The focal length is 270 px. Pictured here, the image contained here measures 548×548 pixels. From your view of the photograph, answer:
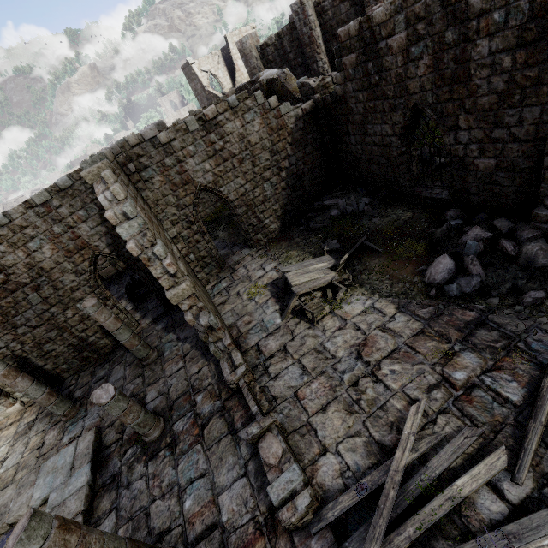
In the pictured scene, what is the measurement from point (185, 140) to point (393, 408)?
38.4 ft

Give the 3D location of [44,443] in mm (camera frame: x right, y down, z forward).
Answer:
(-8404, 6182, 10016)

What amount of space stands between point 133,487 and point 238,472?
10.3 feet

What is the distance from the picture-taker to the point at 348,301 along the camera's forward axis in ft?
30.0

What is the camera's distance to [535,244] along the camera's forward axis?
6820mm

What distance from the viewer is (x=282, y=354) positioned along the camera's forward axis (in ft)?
28.2

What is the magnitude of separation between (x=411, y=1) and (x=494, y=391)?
9.68m

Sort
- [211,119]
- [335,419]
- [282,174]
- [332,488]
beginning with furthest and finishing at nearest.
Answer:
1. [282,174]
2. [211,119]
3. [335,419]
4. [332,488]

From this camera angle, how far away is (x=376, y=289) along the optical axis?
29.5 ft

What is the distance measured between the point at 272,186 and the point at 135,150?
19.9 feet

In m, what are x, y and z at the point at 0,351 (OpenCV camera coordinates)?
(-11.32, 3.21, 11.34)

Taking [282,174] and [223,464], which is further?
[282,174]

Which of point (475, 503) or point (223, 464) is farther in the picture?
point (223, 464)

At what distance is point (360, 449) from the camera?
574 centimetres

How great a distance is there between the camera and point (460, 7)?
6410 mm

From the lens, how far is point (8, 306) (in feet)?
35.8

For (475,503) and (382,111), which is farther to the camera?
(382,111)

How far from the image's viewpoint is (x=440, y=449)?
5219mm

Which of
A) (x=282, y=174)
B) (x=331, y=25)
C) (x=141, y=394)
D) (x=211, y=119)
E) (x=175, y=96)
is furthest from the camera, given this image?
(x=175, y=96)

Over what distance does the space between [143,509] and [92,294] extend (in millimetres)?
8650

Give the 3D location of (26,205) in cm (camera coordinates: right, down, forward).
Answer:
(-902, -252, 1000)

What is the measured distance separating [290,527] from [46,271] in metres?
12.2

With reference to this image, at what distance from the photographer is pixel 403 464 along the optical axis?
5113 mm
